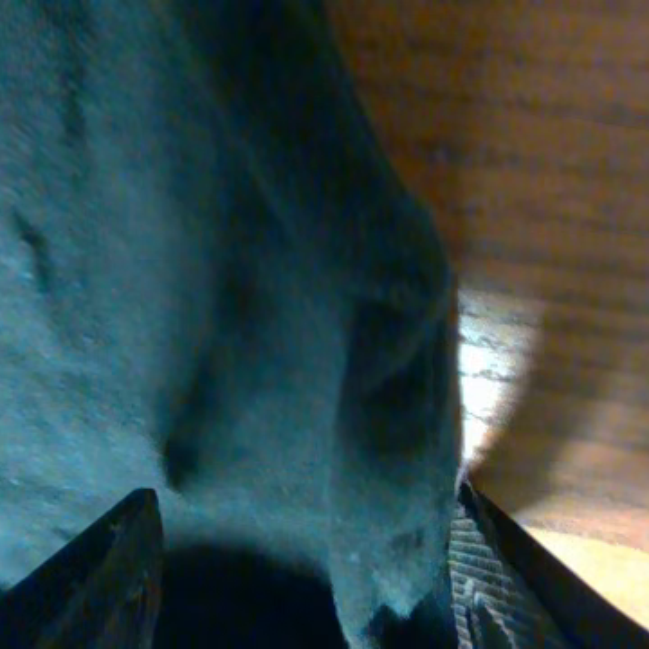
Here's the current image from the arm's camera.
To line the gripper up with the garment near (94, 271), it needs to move 3 centimetres left.
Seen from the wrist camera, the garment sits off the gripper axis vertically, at 4 centimetres up.
